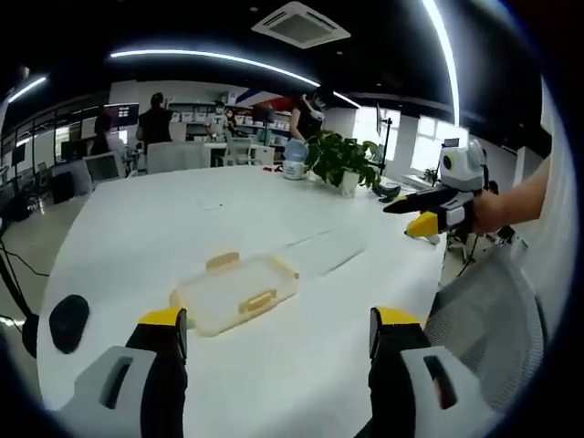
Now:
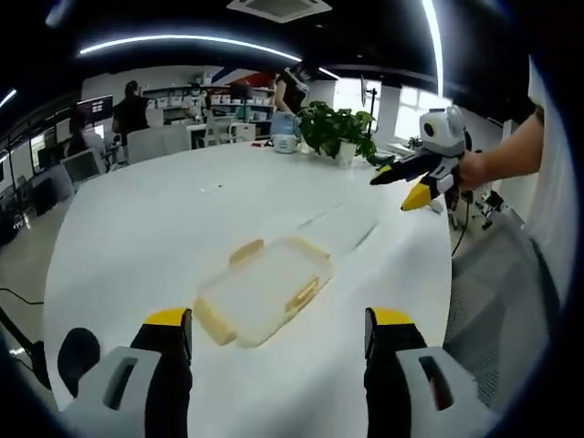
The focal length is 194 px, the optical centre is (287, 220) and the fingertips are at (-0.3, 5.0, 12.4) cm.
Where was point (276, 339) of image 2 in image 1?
[230, 334]
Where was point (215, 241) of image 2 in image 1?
[202, 250]
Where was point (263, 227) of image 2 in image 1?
[247, 244]
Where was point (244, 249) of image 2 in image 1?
[219, 258]
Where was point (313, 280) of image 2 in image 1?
[269, 291]
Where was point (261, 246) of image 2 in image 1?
[236, 259]
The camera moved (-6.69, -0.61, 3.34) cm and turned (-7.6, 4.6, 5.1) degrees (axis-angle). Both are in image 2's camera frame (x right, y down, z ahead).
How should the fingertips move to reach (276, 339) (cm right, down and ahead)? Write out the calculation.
Match in image 1: (230, 334)
Lens distortion: too large to triangulate
Depth by eye ~ 17.9 cm
Right of the camera ~ -1.2 cm
Down from the camera ~ 12.8 cm
Offset = (right, down, depth) - fingertips = (-1.2, 12.8, 17.9) - (-0.3, 5.0, 12.4) = (-0.9, 7.8, 5.5) cm
Would the fingertips close on that exact spot? no
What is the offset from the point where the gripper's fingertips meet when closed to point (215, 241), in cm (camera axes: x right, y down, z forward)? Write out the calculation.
Match in image 1: (202, 250)
Lens distortion: too large to triangulate
Depth by eye ~ 30.9 cm
Right of the camera ~ -12.1 cm
Down from the camera ~ 3.5 cm
Offset = (right, down, depth) - fingertips = (-12.1, 3.5, 30.9) - (-0.3, 5.0, 12.4) = (-11.8, -1.5, 18.5) cm
Would the fingertips close on that exact spot? no
